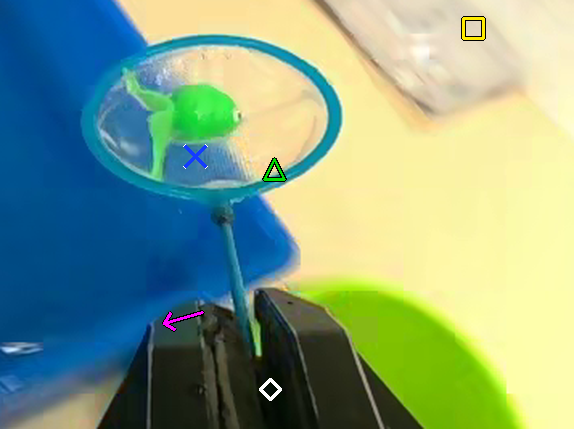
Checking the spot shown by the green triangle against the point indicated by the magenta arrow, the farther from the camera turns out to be the spot shown by the green triangle.
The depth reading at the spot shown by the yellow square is 60.3 centimetres.
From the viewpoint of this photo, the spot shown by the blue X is 17.9 centimetres away.
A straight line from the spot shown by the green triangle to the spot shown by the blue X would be 2.3 centimetres long.
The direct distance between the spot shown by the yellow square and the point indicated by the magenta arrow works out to 58.5 centimetres.
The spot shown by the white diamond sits 7.2 centimetres from the camera.
